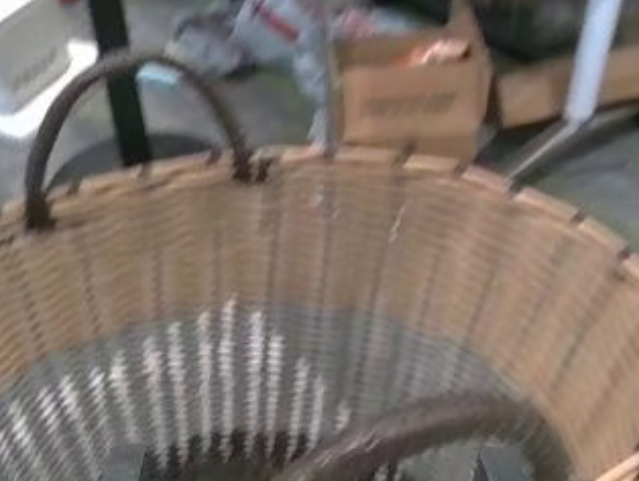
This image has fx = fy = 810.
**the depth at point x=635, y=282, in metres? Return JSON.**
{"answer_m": 0.40}

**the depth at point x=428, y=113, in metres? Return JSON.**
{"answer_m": 1.59}

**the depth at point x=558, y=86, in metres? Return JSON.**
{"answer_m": 1.73}

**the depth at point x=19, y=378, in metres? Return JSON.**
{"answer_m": 0.48}

